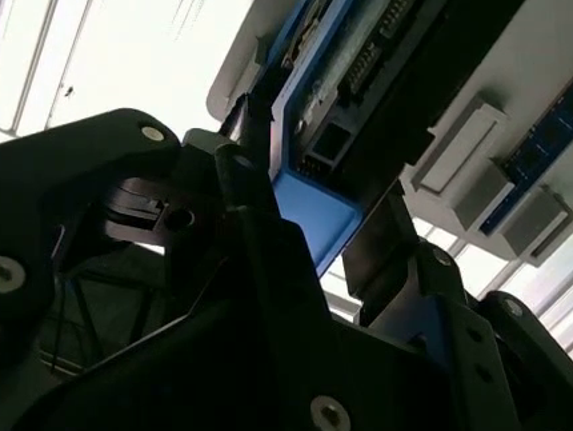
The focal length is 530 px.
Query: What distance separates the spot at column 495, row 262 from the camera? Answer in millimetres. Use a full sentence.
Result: The spot at column 495, row 262 is at a depth of 331 mm.
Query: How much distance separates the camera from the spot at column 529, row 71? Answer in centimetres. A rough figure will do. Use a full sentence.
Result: The spot at column 529, row 71 appears at a camera distance of 26 cm.
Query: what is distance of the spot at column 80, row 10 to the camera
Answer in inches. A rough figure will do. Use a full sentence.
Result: Along the camera's viewing axis, the spot at column 80, row 10 is 10 in out.
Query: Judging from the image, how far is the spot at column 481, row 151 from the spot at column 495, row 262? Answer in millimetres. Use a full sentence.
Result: The spot at column 495, row 262 lies at a distance from the spot at column 481, row 151 of about 90 mm.
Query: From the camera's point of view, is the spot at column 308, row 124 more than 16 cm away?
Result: no
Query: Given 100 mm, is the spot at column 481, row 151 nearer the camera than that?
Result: no
